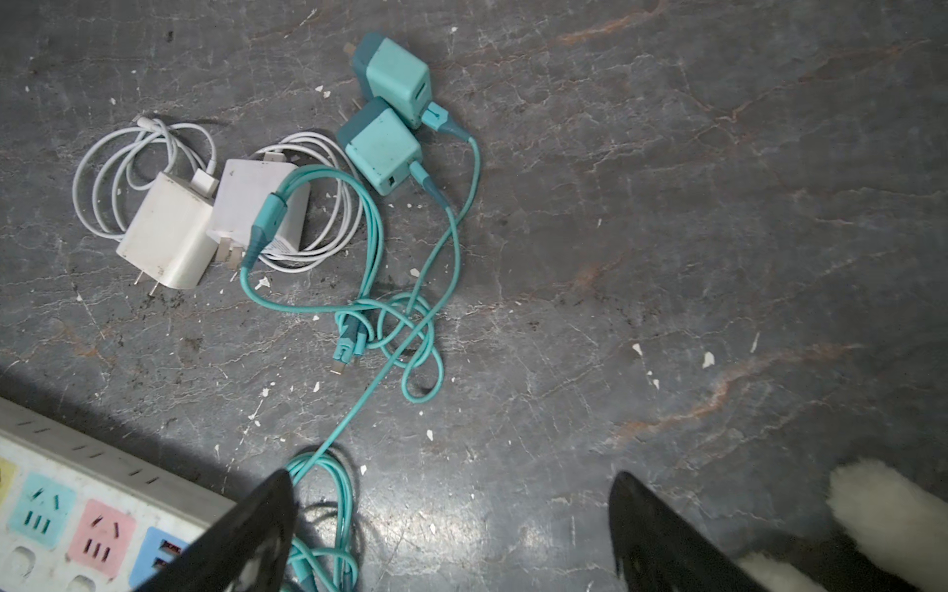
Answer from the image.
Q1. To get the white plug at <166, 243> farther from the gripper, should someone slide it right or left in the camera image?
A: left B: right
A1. A

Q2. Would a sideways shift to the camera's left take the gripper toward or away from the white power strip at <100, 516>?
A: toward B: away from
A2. A

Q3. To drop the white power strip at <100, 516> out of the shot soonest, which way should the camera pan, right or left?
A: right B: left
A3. A

